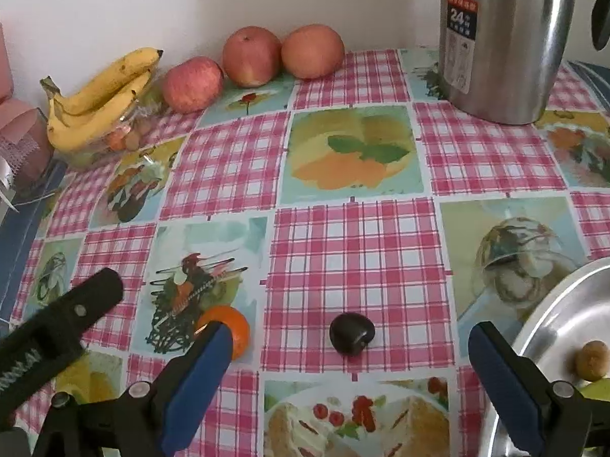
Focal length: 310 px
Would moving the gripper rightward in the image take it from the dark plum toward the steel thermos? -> yes
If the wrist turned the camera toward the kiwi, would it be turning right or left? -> right
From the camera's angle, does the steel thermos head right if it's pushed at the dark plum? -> no
